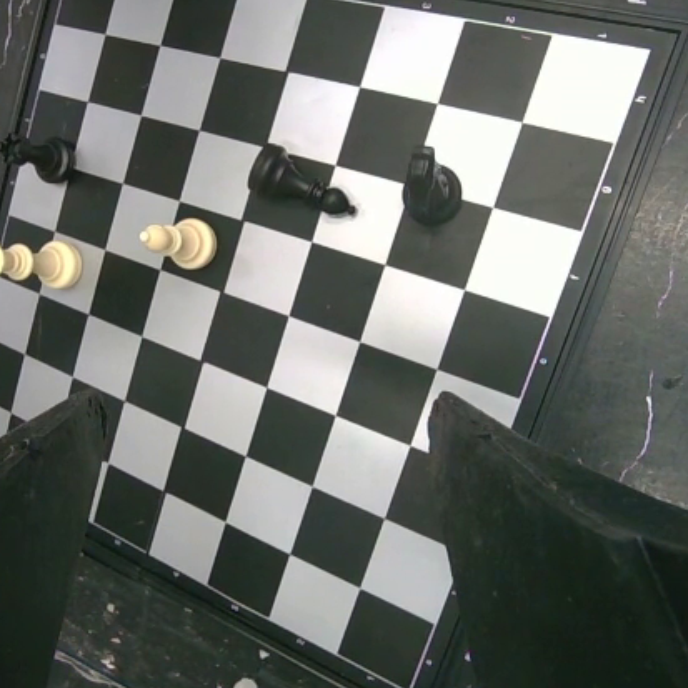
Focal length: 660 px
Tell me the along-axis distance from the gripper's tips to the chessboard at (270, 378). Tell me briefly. Around 9.9 cm forward.
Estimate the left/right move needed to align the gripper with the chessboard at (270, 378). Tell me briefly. Best guess: 0.2 cm to the right.
